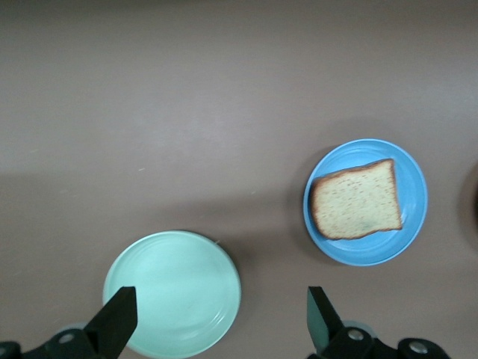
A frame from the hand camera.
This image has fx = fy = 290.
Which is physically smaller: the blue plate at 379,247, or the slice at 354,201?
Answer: slice
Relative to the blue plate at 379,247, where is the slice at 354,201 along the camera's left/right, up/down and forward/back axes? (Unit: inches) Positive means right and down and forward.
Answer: (-1.8, -2.9, -0.7)
